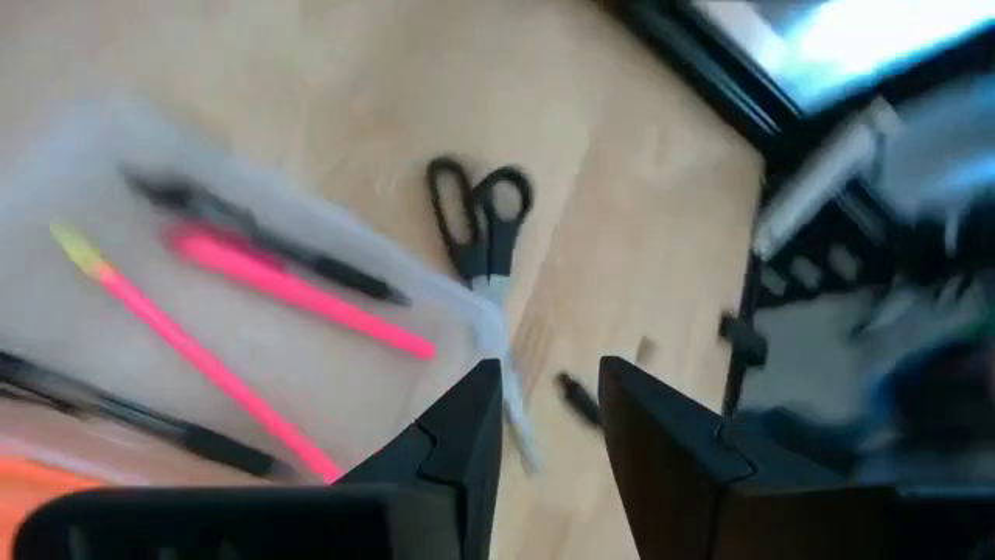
Report fingertip-to-tray at [94, 171] range.
227 millimetres

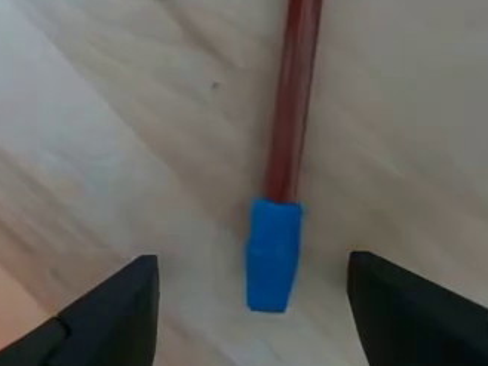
Report fingertip-to-blue cap at [270, 257] range.
5 millimetres

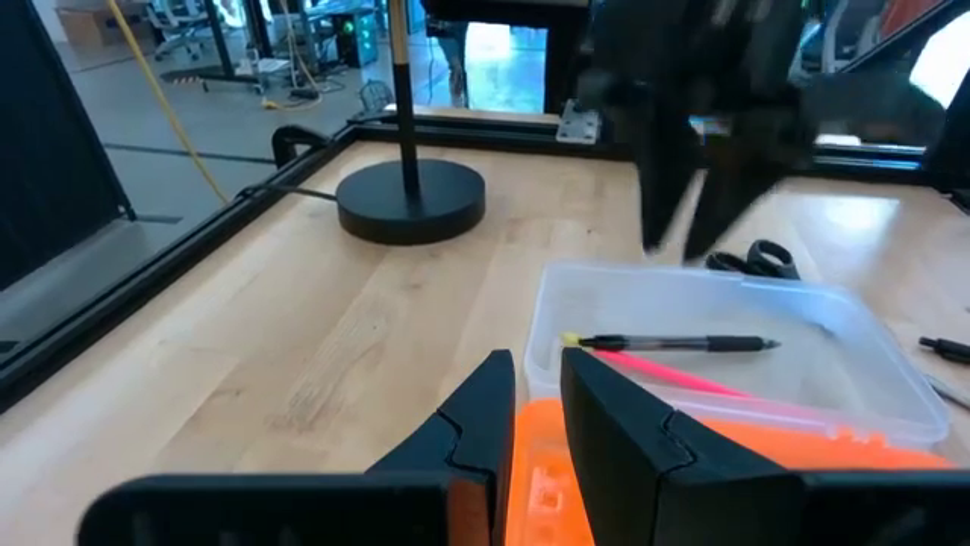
Report fingertip-to-dark pen at [682, 345] range.
265 millimetres

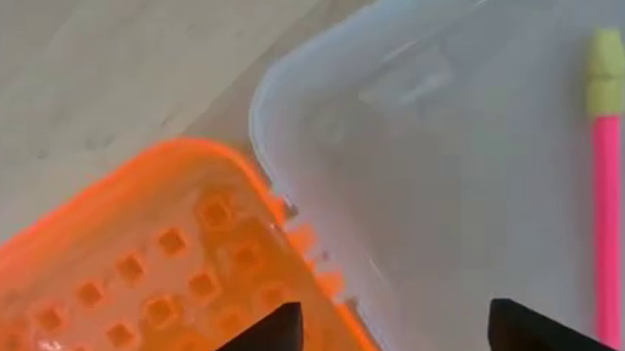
Report fingertip-to-pink pencil at [605, 217] range.
88 millimetres

